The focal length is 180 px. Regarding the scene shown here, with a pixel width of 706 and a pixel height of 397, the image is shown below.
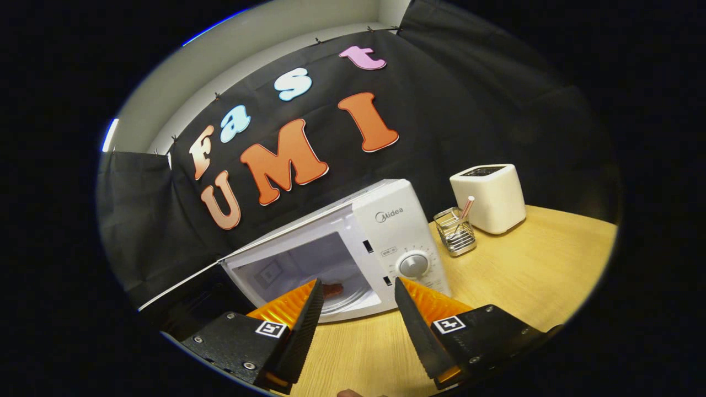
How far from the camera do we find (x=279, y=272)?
452 mm

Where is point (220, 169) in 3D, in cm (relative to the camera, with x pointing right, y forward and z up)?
(-71.0, 71.5, 20.5)

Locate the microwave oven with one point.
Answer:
(386, 231)

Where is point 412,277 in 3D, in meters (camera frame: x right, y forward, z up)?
(0.076, 0.204, -0.111)

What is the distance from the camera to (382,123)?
63.5 cm

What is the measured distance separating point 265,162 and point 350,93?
1.680 feet

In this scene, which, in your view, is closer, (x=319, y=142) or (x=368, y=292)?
(x=368, y=292)

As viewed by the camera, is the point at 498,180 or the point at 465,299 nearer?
the point at 465,299

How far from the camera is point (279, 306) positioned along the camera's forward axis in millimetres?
92

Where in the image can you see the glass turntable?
[353,298]

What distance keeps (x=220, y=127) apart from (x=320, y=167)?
70.0cm

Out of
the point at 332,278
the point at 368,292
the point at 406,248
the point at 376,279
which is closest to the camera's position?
the point at 406,248

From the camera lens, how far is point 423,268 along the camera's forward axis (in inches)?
7.89

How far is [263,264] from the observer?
0.40 meters

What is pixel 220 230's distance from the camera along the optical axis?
2.555ft

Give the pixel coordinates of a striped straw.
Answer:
(466, 208)

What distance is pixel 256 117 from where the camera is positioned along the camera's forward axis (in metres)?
0.67

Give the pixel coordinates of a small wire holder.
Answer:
(453, 230)

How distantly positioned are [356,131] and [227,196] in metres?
0.73

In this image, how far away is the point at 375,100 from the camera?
0.62 m

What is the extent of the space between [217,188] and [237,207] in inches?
7.46

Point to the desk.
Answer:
(529, 275)

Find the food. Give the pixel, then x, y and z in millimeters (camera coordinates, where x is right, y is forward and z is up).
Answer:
(332,289), at (-54, 384, -242)
